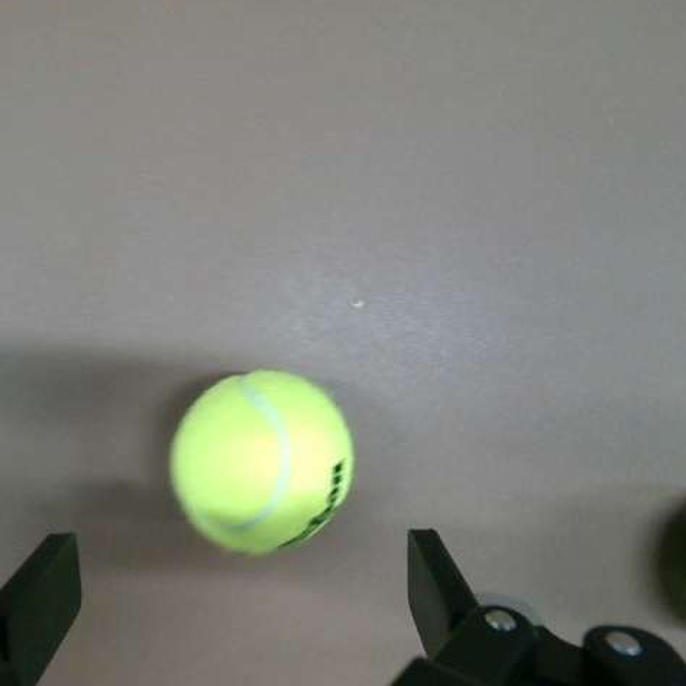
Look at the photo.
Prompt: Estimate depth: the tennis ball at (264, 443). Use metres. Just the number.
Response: 0.192

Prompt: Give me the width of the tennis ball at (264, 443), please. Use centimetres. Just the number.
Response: 6.7

